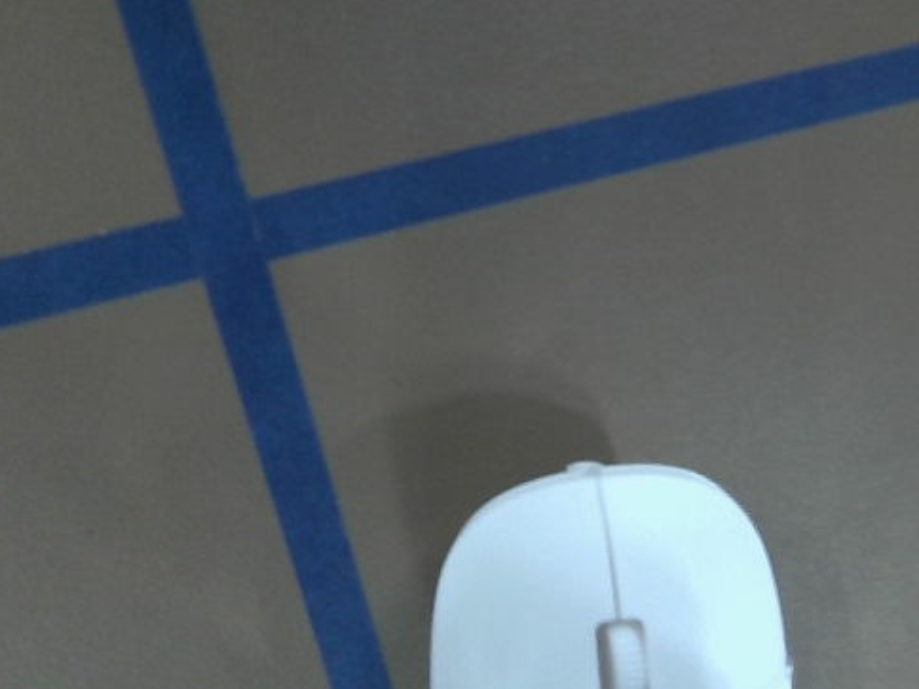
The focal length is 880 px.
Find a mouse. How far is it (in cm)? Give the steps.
Location: (612, 665)
Opposite edges: (433, 634), (783, 634)
Apparent span = 783 − 433 = 350 px
Physical span ≈ 5.6 cm
Distance = focal length × physical span / apparent span = 880 × 5.6 / 350 = 14.1 cm
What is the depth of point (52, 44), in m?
0.132
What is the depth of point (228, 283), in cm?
14.5
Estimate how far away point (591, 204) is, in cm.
15.5
